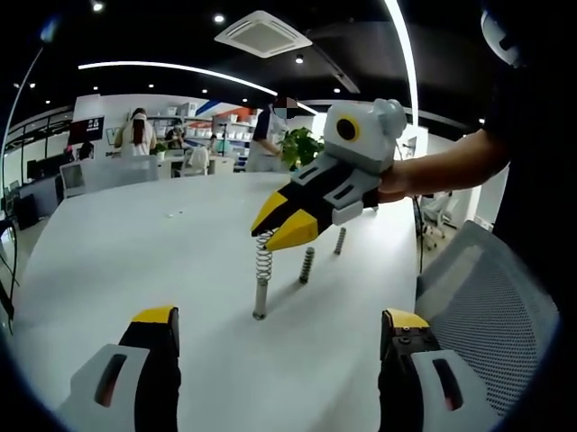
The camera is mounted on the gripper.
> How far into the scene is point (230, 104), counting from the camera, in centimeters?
460.9 centimeters, roughly.
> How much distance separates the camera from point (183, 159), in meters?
That's 2.501 meters.
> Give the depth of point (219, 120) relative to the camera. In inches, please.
136.5 inches from the camera.
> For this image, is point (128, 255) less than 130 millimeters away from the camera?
Nope
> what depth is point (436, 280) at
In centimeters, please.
Looks like 28.0 centimeters.
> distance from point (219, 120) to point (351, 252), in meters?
About 4.120 meters, straight-line.
